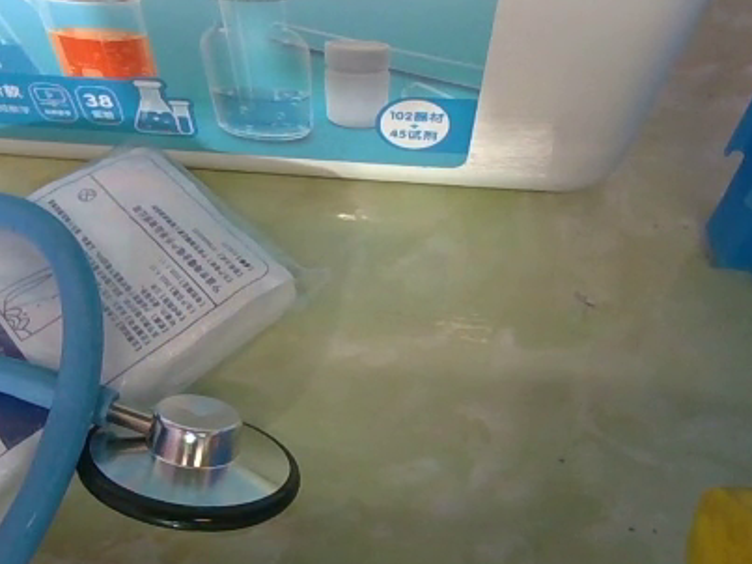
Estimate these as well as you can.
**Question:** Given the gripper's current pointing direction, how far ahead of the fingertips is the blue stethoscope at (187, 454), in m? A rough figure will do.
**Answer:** Estimated 0.04 meters.

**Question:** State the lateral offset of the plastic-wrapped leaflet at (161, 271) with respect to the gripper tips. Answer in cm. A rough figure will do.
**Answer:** 4 centimeters left, more or less.

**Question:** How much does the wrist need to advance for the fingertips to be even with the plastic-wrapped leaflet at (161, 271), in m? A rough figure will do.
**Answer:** About 0.08 meters.

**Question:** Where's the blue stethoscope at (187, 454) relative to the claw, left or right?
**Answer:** Left, I think.

